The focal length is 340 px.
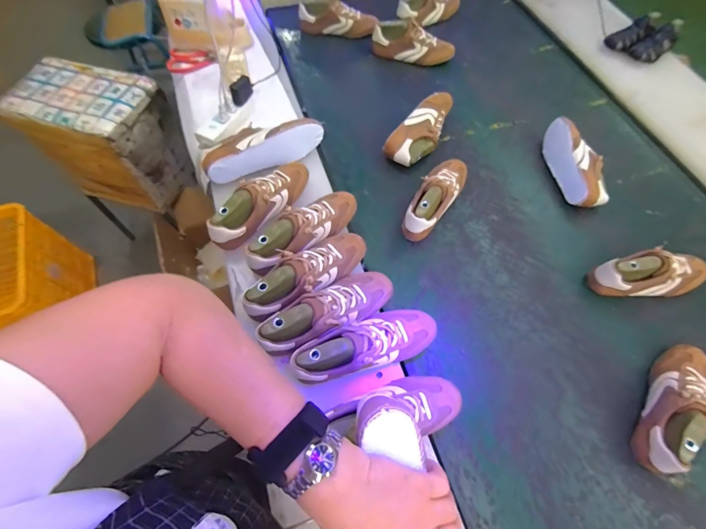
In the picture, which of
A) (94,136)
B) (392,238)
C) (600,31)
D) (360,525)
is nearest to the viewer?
(360,525)

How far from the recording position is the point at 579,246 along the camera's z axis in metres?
0.740

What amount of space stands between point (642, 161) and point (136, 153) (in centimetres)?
141.3

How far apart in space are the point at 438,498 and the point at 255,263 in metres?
0.432

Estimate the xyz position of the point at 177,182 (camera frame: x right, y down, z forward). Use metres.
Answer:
(-0.644, -0.301, 1.241)

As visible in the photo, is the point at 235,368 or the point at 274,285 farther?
the point at 274,285

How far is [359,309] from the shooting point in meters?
0.550

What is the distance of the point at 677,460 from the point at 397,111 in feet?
2.889

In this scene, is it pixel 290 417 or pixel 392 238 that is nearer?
pixel 290 417

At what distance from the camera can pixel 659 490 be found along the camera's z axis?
1.779ft

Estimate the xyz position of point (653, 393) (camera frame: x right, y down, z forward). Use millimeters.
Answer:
(523, 225, 588)

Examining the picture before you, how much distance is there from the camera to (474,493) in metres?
0.523

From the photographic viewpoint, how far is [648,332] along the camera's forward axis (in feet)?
2.169

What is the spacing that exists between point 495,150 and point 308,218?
553 mm

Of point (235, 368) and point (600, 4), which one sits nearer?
point (235, 368)

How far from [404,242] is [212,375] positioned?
53.7 centimetres

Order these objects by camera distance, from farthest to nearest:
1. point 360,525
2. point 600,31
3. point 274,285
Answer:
point 600,31 → point 274,285 → point 360,525

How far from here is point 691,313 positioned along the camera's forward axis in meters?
0.694

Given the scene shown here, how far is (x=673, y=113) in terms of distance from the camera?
90.2cm

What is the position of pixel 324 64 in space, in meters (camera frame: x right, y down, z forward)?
(-0.083, -0.586, 0.985)

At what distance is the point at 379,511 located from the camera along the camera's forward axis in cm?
26.1

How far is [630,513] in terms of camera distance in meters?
0.528

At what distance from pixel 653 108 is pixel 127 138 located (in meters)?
1.458
